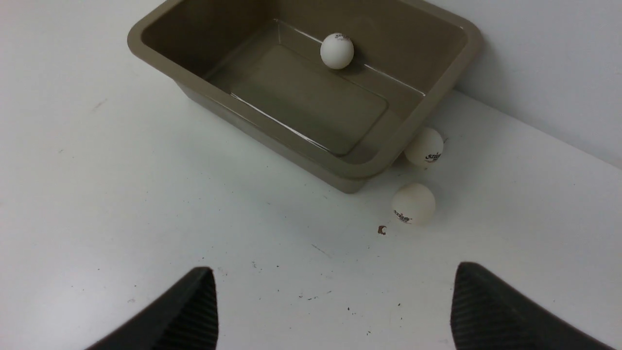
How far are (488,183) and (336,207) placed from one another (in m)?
0.163

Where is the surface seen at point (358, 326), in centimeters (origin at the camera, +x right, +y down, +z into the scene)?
(3.3, 12.7, 39.0)

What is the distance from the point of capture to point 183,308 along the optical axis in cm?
9.3

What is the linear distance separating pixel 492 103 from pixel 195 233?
37.0 centimetres

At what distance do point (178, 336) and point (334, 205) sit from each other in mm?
365

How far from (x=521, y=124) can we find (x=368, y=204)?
210mm

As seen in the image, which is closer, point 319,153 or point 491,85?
point 319,153

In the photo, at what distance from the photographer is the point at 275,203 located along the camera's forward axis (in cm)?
45.4

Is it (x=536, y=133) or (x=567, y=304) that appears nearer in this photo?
(x=567, y=304)

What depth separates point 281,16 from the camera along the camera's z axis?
597mm

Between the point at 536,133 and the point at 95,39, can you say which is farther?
the point at 95,39

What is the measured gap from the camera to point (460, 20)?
0.462 m

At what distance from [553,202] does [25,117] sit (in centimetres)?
59.5

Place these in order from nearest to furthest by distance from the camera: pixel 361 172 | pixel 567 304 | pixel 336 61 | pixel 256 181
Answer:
pixel 361 172
pixel 567 304
pixel 256 181
pixel 336 61

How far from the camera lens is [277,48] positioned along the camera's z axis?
0.579 metres

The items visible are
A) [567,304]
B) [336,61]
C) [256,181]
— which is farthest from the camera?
[336,61]

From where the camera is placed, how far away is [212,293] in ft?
0.370

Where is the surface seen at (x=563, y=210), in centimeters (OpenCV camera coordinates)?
(24.6, 2.8, 44.9)

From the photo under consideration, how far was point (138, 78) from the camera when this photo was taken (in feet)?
1.791

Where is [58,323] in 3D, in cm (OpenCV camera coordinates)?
(-23.3, 12.5, 39.3)

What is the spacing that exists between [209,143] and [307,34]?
21.0cm

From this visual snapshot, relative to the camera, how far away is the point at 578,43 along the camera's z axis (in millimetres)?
416

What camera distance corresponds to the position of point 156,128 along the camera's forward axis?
1.660ft
